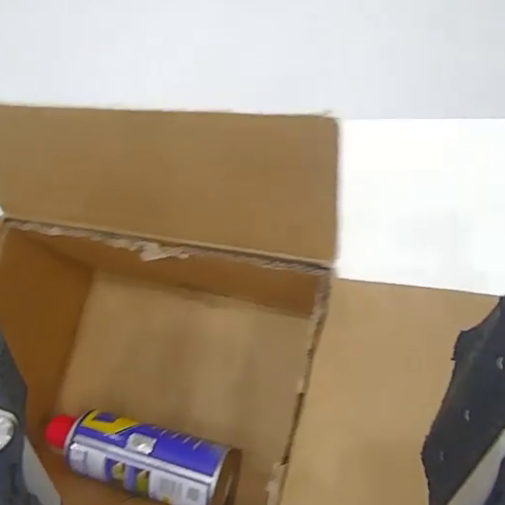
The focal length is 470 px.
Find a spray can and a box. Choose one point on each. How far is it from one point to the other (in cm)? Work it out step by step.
Spray can: pixel (174, 469), depth: about 42.3 cm
Box: pixel (283, 358), depth: about 48.3 cm
Difference in the image plane: about 13.9 cm
Depth difference = 48.3 - 42.3 = 6.0 cm
Total distance = sqrt(difference in the image plane^2 + depth difference^2) = sqrt(13.9^2 + 6.0^2) = 15.1 cm
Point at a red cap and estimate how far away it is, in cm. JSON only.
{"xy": [58, 429], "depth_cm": 48.7}
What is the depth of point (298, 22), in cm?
131.9
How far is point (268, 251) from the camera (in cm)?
34.6
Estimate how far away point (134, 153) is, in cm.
30.4
